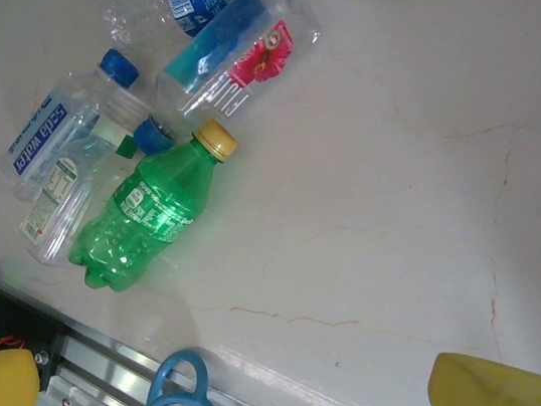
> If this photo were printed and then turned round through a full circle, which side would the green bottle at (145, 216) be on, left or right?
left
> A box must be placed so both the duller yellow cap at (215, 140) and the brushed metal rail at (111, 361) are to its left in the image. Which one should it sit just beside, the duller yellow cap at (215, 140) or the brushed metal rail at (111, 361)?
the duller yellow cap
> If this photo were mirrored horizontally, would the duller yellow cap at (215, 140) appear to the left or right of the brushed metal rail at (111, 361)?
left
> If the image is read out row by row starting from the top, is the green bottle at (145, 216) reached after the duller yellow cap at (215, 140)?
yes
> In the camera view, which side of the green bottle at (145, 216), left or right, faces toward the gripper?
right
